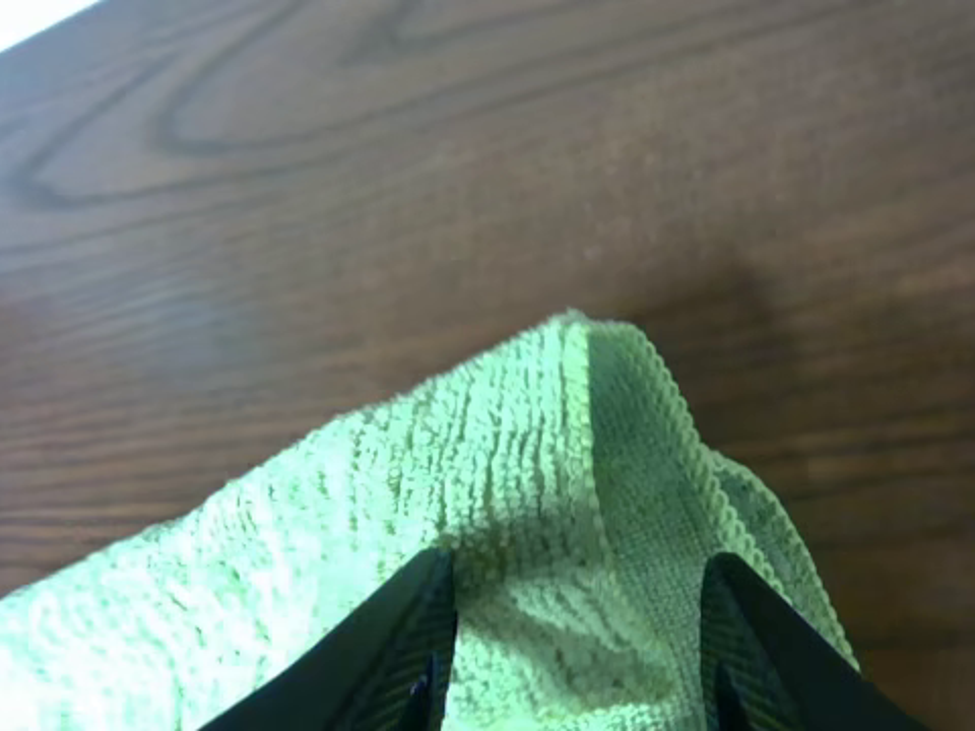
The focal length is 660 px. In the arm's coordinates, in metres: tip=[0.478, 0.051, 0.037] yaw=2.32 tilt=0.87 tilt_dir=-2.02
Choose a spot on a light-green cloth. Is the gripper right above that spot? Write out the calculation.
Light-green cloth: pixel (537, 466)
Going straight down, the gripper lands at: (584, 604)
Error right in the picture ~ -0.004 m
Error up in the picture ~ 0.020 m
Picture right, in the arm's axes = (cos(yaw), sin(yaw)) = (cos(2.32), sin(2.32)) = (-0.681, 0.732)
Picture up, in the arm's axes = (-sin(yaw), cos(yaw)) = (-0.732, -0.681)
Move = error right * picture right + error up * picture up = -0.004 * (-0.681, 0.732) + 0.020 * (-0.732, -0.681) = (-0.012, -0.017) m
New position = tip + move = (0.478, 0.051) + (-0.012, -0.017) = (0.466, 0.034) m
Length of the move = sqrt((-0.012)**2 + (-0.017)**2) = 0.021 m
Lined up (within 0.02 m)? 0.021 >= 0.02, so no
